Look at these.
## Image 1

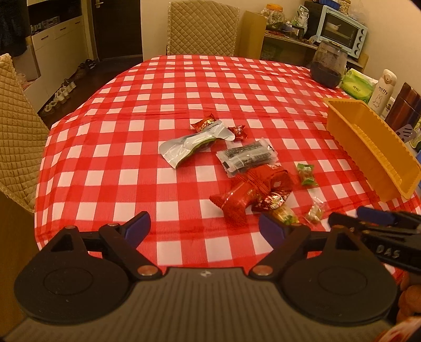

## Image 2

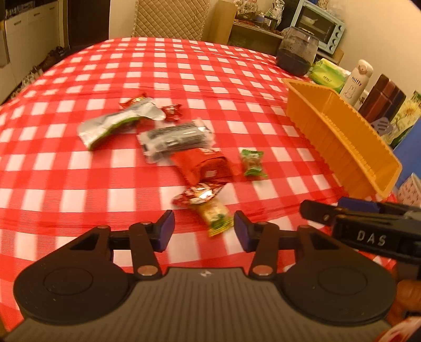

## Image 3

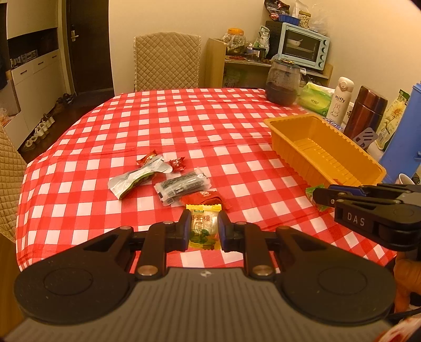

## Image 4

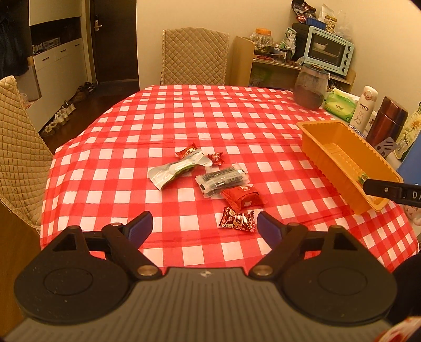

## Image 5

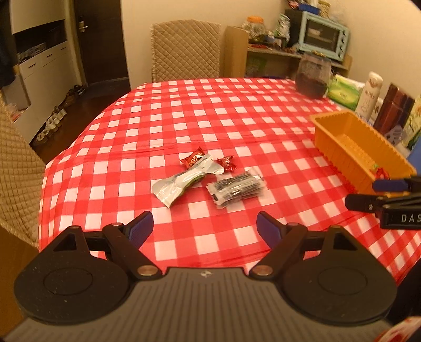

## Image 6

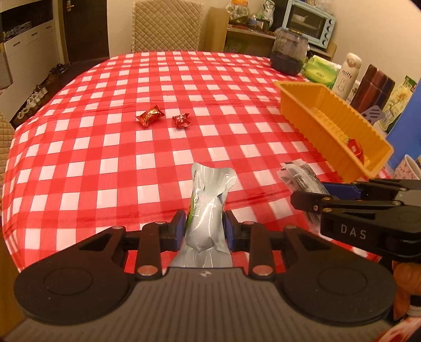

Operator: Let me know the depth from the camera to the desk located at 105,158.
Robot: Approximately 26 centimeters.
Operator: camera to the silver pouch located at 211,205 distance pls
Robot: About 15 centimeters from the camera.
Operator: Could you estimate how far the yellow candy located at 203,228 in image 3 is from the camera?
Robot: Its depth is about 14 centimeters.
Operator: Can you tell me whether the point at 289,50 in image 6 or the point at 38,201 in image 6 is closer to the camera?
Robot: Pretty sure it's the point at 38,201 in image 6.
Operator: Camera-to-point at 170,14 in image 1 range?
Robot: It's roughly 87 centimeters from the lens.
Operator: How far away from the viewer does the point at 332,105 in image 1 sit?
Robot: Around 33 centimeters.
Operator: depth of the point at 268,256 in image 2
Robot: Close to 7 centimeters.
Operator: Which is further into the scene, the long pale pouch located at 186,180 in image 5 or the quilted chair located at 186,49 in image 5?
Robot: The quilted chair is further.
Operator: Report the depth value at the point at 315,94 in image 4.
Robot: Maybe 60 centimeters.
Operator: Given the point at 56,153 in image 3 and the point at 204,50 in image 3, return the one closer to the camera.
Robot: The closer one is the point at 56,153 in image 3.
